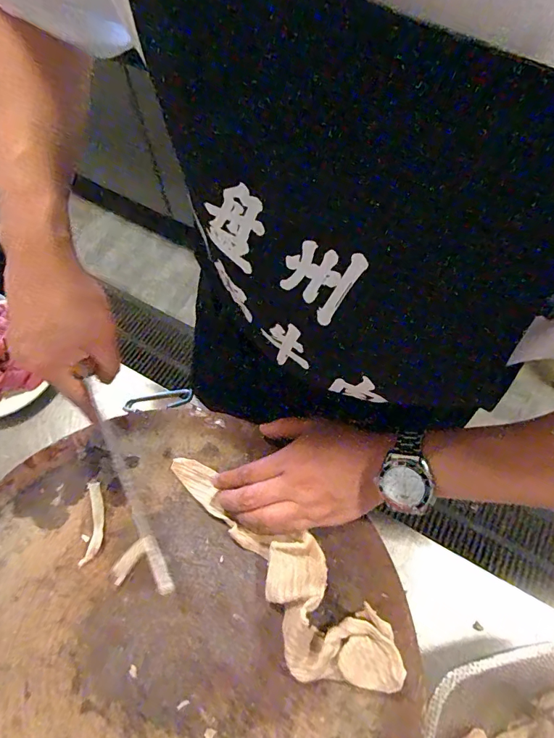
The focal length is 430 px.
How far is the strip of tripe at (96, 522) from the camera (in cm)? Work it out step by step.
Edges: (94, 480), (84, 566)
Actual size ≈ 7.8 cm
Size in pixels = √((94 − 84)² + (566 − 480)²) = 87 px
Distance = focal length × actual size ÷ size in pixels = 430 × 7.8 ÷ 87 = 38.6 cm
